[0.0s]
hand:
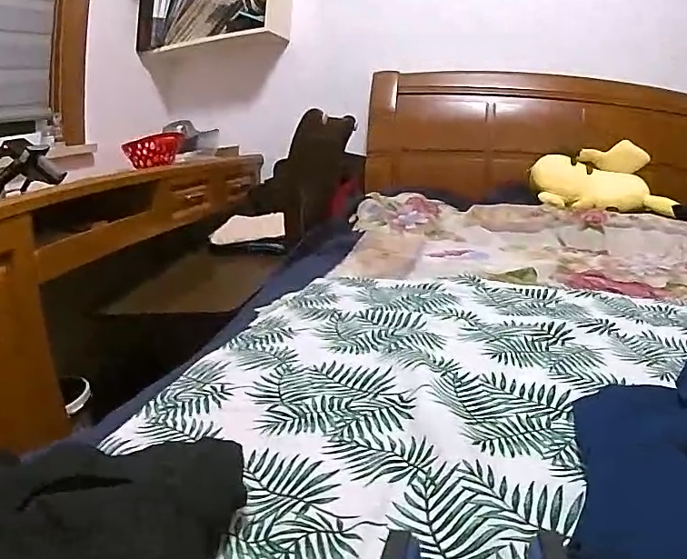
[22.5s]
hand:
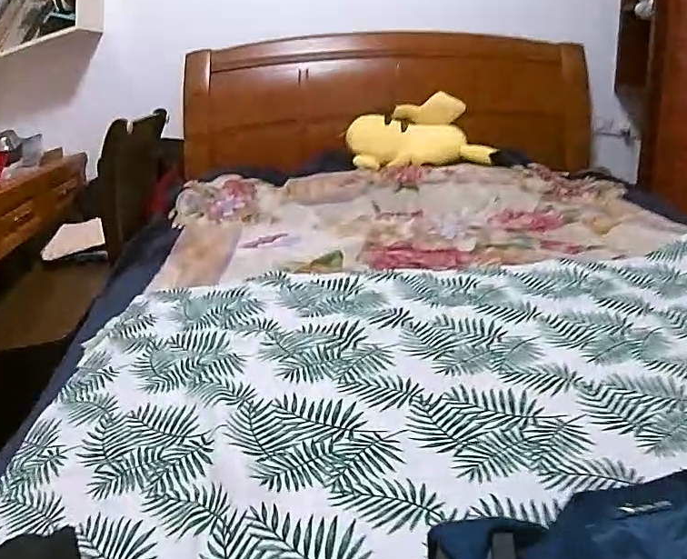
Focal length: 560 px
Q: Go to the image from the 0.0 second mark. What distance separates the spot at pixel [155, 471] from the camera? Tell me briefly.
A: 337 millimetres from the camera.
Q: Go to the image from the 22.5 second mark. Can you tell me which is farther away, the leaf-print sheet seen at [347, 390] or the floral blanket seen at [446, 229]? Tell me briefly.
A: The floral blanket, by depth.
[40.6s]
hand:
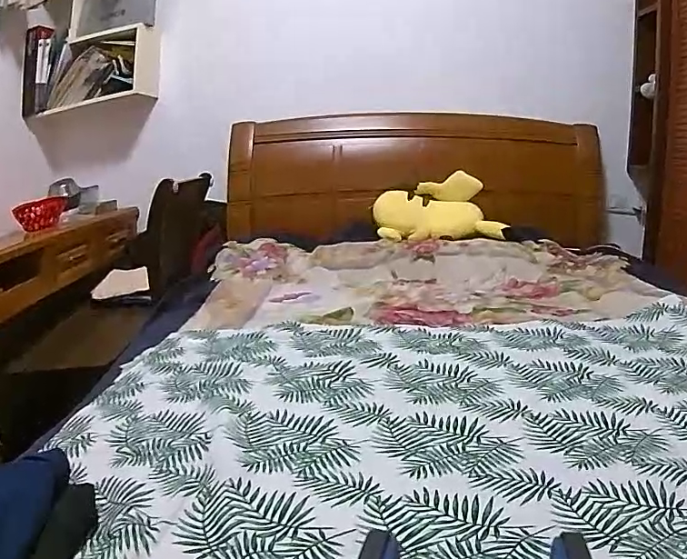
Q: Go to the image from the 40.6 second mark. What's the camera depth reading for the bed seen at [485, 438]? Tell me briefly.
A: Looks like 718 millimetres.
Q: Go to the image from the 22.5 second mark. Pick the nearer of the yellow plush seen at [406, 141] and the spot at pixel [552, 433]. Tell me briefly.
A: The nearer one is the spot at pixel [552, 433].
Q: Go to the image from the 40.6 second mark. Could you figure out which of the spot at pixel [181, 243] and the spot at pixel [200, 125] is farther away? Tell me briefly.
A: The spot at pixel [200, 125] is the more distant one.
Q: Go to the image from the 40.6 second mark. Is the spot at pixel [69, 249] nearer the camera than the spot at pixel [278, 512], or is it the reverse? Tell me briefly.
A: That's the spot at pixel [278, 512].
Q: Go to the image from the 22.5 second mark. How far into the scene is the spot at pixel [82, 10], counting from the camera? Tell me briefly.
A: The spot at pixel [82, 10] sits about 1671 millimetres away.
